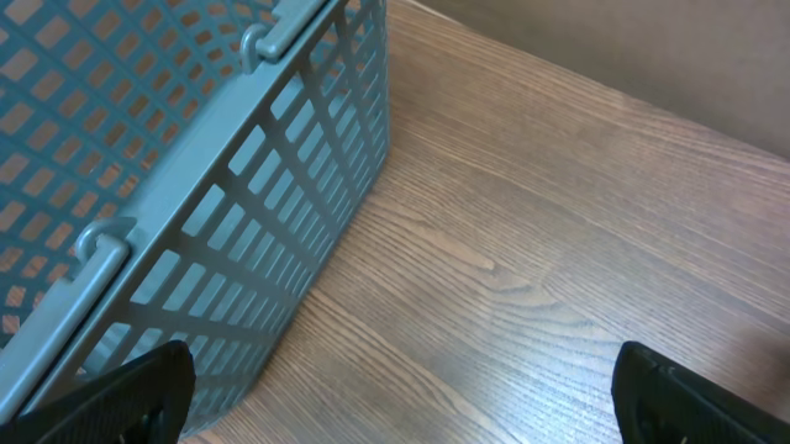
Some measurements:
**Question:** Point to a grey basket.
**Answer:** (185,186)

